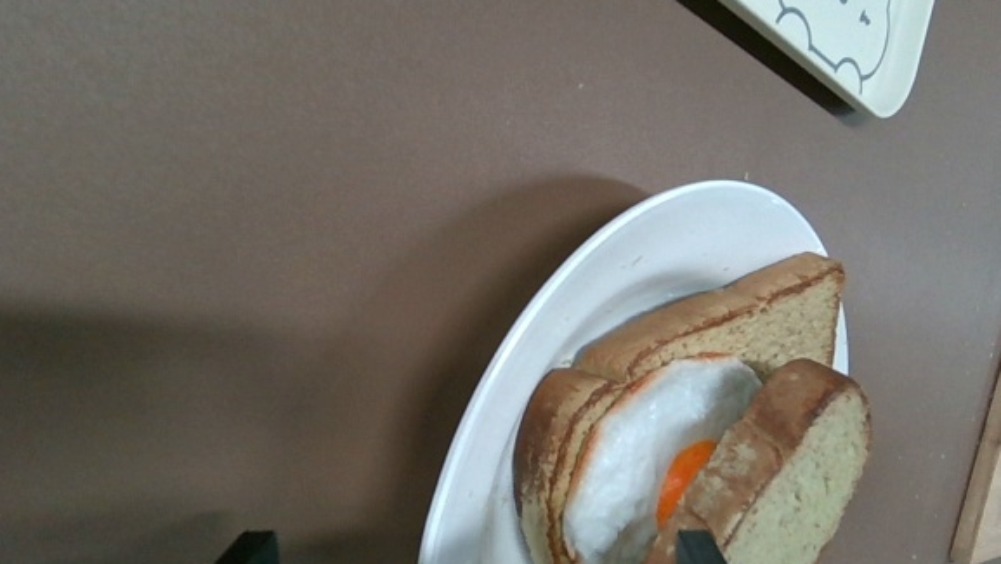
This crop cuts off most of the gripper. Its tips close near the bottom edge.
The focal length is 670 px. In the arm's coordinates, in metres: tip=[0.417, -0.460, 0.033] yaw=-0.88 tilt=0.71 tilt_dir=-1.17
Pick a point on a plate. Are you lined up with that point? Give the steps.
Plate: pixel (481, 491)
Where the gripper would land if lowered straight down: (454, 525)
Gap right in the image ≈ 0.011 m
Gap up in the image ≈ 0.002 m
Image right, in the arm's axes = (cos(yaw), sin(yaw)) = (cos(-0.88), sin(-0.88)) = (0.637, -0.771)
Image up, in the arm's axes = (-sin(yaw), cos(yaw)) = (0.771, 0.637)
Move = gap right × image right + gap up × image up = 0.011 × (0.637, -0.771) + 0.002 × (0.771, 0.637) = (0.009, -0.007) m
Goal = tip + move = (0.417, -0.460) + (0.009, -0.007) = (0.426, -0.467) m
Length of the move = √(0.009² + (-0.007)²) = 0.011 m
Lined up (within 0.02 m)? 0.011 < 0.02, so yes
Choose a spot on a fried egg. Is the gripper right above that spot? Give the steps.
Fried egg: pixel (654, 465)
Where the gripper would land if lowered straight down: (454, 525)
Gap right in the image ≈ 0.070 m
Gap up in the image ≈ -0.008 m (measured in the arm's xy plane; from this camera angle, the point appears above the landing spot)
Image right, in the arm's axes = (cos(yaw), sin(yaw)) = (cos(-0.88), sin(-0.88)) = (0.637, -0.771)
Image up, in the arm's axes = (-sin(yaw), cos(yaw)) = (0.771, 0.637)
Move = gap right × image right + gap up × image up = 0.070 × (0.637, -0.771) + (-0.008) × (0.771, 0.637) = (0.038, -0.059) m
Goal = tip + move = (0.417, -0.460) + (0.038, -0.059) = (0.455, -0.519) m
Length of the move = √(0.038² + (-0.059)²) = 0.070 m
Lined up (within 0.02 m)? 0.070 ≥ 0.02, so no
